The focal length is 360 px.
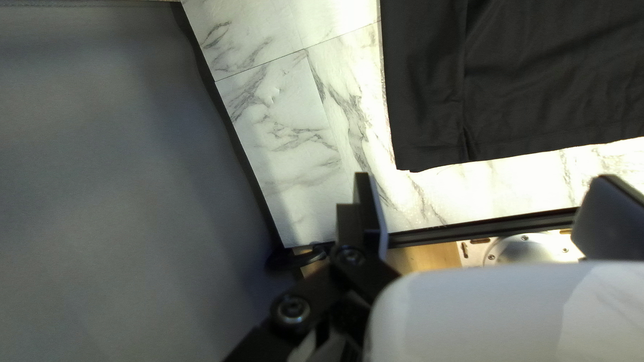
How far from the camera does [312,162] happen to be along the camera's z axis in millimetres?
579

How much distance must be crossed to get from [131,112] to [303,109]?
228 mm

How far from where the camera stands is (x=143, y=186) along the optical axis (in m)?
0.455

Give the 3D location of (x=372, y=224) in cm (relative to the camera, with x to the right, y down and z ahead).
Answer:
(1.5, 1.0, 11.5)

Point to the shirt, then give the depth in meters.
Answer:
[530, 73], 0.442 meters

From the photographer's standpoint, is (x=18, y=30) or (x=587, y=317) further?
(x=18, y=30)

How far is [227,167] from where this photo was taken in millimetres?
604

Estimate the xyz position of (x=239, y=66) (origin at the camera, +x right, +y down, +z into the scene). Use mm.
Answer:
(-124, -184, 544)

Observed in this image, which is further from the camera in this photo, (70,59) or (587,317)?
(70,59)

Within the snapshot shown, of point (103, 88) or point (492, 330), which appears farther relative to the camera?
point (103, 88)

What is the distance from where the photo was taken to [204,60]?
557mm

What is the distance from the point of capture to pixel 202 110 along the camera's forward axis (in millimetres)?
575

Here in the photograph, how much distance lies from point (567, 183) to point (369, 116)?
277mm

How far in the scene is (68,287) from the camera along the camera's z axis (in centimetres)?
35.8

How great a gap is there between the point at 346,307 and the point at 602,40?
18.70 inches

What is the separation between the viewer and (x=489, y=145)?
490mm

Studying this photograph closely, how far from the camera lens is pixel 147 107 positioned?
0.480m

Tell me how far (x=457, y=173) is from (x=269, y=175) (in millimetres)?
294
